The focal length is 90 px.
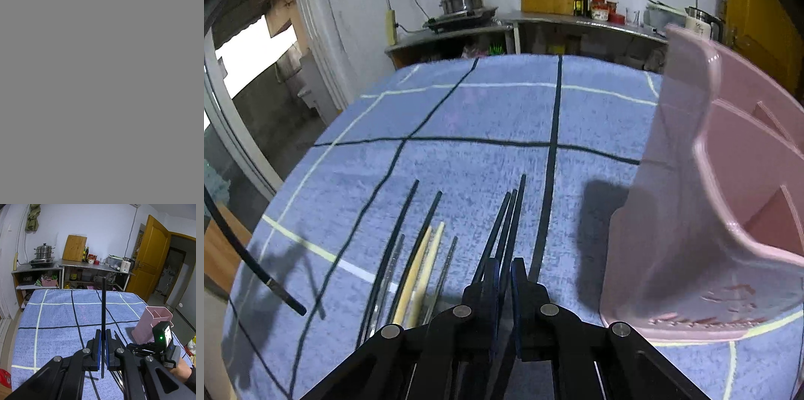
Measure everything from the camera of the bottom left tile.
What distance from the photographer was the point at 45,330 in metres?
0.291

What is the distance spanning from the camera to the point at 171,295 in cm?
233.8

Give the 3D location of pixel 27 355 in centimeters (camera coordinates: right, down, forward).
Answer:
(-21.8, 15.6, 19.3)

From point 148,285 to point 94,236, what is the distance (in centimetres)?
144.6

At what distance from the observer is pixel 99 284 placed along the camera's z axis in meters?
1.544

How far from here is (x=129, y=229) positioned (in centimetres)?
133.3

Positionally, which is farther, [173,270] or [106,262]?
[173,270]

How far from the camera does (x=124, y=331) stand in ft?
1.221

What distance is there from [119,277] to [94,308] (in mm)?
1418

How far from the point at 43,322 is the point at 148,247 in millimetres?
1791

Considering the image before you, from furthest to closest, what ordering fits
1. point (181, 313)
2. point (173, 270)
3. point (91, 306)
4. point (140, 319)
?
point (173, 270)
point (181, 313)
point (91, 306)
point (140, 319)

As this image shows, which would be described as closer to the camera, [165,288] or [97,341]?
[97,341]

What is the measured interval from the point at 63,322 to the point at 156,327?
0.319 metres

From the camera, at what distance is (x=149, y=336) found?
10.94 inches

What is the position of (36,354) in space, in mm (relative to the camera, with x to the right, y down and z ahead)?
(-189, 154, 207)

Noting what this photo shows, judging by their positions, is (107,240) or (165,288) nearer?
(107,240)

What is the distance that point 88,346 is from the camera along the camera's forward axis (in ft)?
0.276

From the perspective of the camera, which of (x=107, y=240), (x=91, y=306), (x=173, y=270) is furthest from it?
(x=173, y=270)

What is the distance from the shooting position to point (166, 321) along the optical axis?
0.204 m

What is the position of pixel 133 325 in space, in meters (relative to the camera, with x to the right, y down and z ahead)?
(0.168, 0.111, 0.413)

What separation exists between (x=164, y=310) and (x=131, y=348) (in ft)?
0.794

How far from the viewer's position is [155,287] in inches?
119.91

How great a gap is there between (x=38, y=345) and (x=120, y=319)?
1.189 ft
